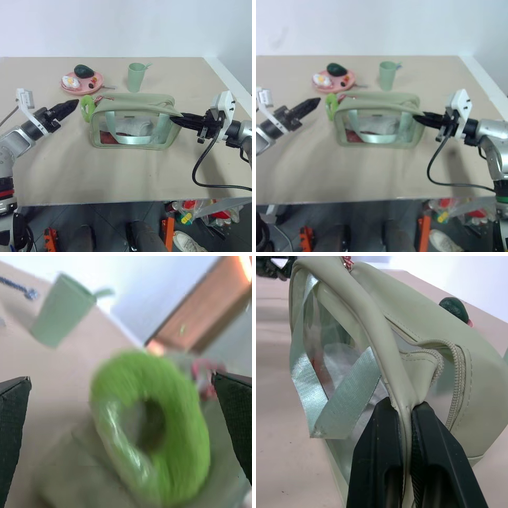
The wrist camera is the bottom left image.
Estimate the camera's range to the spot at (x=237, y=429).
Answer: 0.091 m
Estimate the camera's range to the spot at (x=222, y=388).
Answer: 0.102 m
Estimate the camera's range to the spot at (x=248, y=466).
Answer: 0.084 m
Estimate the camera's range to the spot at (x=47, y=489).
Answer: 0.178 m
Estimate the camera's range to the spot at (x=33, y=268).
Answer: 0.653 m
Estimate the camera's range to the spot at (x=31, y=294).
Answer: 0.536 m
